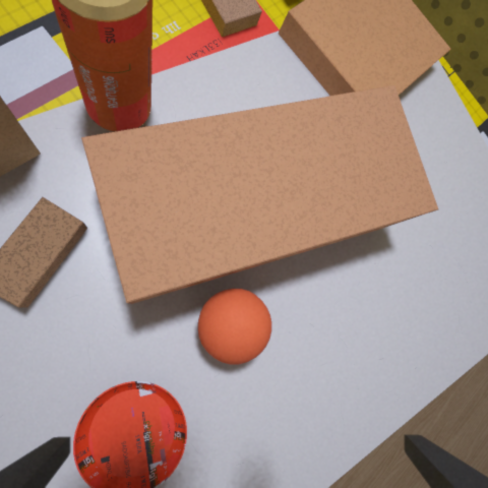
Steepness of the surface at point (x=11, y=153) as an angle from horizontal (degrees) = 90°
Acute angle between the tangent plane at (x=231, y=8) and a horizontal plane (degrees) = 0°
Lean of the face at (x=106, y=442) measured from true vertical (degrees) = 90°
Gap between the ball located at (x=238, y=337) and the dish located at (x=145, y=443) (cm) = 4 cm
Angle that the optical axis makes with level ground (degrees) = 73°
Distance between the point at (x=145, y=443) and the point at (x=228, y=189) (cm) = 20 cm
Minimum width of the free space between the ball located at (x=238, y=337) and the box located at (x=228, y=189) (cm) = 1 cm
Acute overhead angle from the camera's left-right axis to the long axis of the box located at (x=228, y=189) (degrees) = 17°
